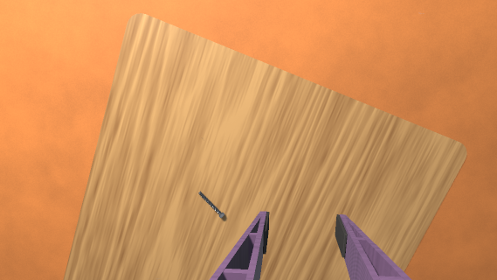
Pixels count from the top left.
Query: How far away along the pointing direction is the bolt from the gripper fingertips?
Result: 0.095 meters
Query: If the gripper moves 0.04 meters in the direction it points, is it still short of the point at <80, 276>, or not? (Y/N)
Result: Y
Query: Measure the gap from the fingertips to the point at <219, 139>.
Result: 0.118 meters
Query: fingertips to the point at <245, 68> under 0.067 meters? (Y/N)
Result: N
Query: Which way is the bolt, left or right of the gripper jaws?
Result: Left
Query: Do we move right or left to line up with the point at <80, 276>?
Result: Left
